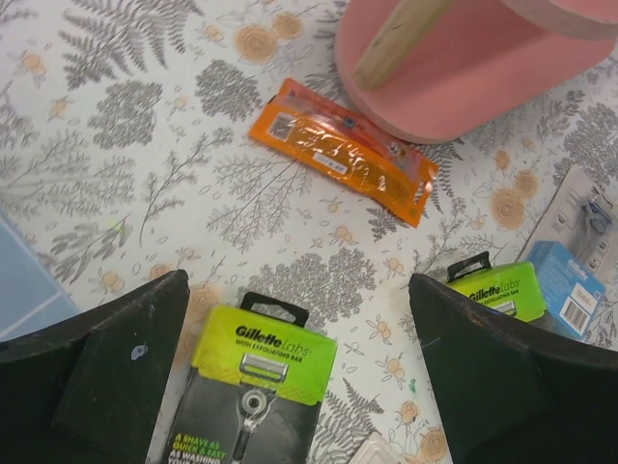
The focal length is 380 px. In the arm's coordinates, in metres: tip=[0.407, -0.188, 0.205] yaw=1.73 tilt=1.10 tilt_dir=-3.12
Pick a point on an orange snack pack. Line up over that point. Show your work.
Orange snack pack: pixel (303, 125)
Going straight down, the gripper lands at: (248, 297)
Gap right in the picture ≈ 0.047 m
Gap up in the picture ≈ 0.158 m
Picture right, in the arm's axes = (cos(yaw), sin(yaw)) = (cos(1.73), sin(1.73)) = (-0.159, 0.987)
Picture up, in the arm's axes = (-sin(yaw), cos(yaw)) = (-0.987, -0.159)
Move = gap right * picture right + gap up * picture up = 0.047 * (-0.159, 0.987) + 0.158 * (-0.987, -0.159) = (-0.163, 0.021) m
New position = tip + move = (0.407, -0.188) + (-0.163, 0.021) = (0.244, -0.167) m
Length of the move = sqrt((-0.163)^2 + 0.021^2) = 0.164 m
Lined up already (within 0.02 m)? 0.164 >= 0.02, so no
